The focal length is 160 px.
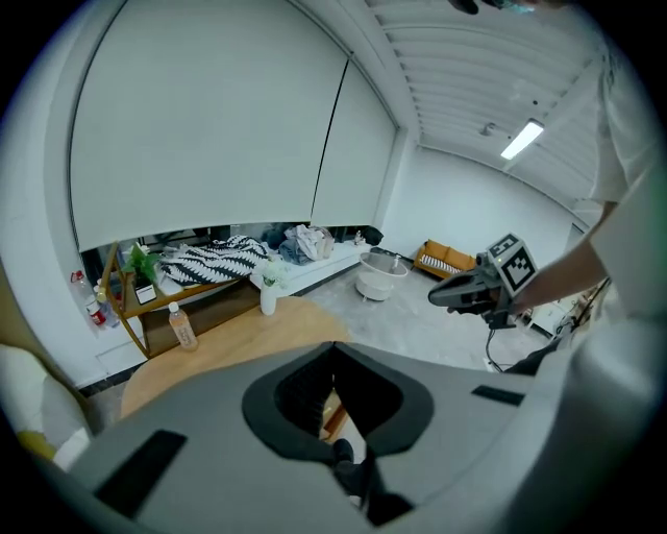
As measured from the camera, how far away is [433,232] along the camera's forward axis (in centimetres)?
306.0

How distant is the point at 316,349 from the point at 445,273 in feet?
11.064

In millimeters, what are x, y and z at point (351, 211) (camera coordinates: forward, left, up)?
(2147, -296, 786)

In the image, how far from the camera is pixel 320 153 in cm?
127.0

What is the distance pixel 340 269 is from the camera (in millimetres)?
2169

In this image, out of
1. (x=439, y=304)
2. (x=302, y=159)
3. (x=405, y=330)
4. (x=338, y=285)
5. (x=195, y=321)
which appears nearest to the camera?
(x=439, y=304)

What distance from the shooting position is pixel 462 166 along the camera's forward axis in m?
2.383

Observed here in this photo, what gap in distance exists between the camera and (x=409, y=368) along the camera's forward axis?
0.065m

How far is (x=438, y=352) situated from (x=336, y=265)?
4.918 ft

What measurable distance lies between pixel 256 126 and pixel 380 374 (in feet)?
4.184

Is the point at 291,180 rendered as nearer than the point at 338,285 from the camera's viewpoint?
Yes

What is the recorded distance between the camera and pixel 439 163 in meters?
2.638

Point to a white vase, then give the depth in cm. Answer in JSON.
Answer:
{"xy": [268, 297], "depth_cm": 68.8}

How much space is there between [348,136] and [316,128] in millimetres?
520

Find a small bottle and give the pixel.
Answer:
[181,326]

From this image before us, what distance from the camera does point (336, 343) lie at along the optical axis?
0.337 feet

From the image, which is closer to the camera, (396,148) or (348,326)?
(348,326)

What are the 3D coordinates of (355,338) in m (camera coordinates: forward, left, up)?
(1.290, -0.218, -0.626)

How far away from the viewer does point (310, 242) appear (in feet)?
4.817
